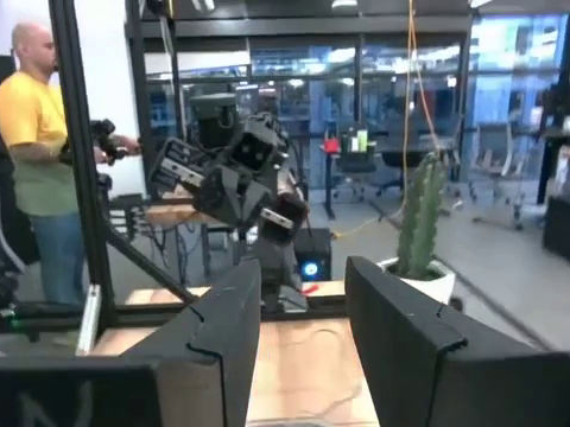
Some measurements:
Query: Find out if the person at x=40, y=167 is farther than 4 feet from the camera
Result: Yep.
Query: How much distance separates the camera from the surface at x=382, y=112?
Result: 16.1 feet.
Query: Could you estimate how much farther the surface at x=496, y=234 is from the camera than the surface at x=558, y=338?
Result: 5.3 feet.
